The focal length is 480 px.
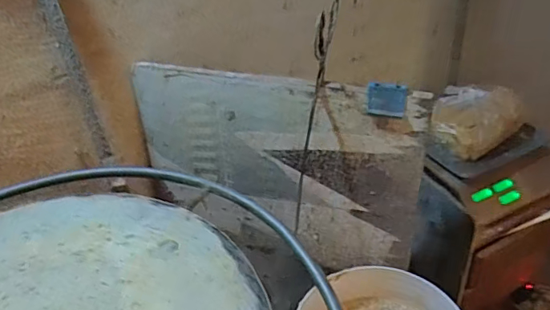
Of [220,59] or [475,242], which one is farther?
[475,242]

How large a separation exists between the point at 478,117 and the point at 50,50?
39.37 inches

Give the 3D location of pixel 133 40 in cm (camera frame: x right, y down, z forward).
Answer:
(-28.8, -23.2, 96.6)

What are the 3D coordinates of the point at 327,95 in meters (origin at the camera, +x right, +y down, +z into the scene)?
(0.096, -0.109, 0.868)

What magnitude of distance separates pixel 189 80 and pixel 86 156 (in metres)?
0.298

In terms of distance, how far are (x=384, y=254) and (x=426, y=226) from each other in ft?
1.064

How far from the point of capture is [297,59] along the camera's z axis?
118.6cm

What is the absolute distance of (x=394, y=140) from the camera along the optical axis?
861 mm

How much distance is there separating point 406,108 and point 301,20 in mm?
429

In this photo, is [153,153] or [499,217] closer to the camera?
[153,153]

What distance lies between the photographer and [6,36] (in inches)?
33.31

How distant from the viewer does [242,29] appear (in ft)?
3.533

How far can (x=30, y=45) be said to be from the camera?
2.864 ft

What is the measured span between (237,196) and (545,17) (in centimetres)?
114.5

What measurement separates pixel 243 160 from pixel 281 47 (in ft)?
1.013

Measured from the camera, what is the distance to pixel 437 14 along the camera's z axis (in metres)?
1.343

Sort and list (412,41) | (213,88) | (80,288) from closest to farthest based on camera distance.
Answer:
(80,288)
(213,88)
(412,41)

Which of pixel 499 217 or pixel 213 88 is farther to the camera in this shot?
pixel 499 217

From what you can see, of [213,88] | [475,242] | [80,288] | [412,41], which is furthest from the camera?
[412,41]

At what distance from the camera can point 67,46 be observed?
0.865m

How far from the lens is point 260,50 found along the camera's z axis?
3.683 feet

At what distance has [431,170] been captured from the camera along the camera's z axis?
1.260m

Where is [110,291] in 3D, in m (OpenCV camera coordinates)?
(-0.221, 0.184, 0.639)
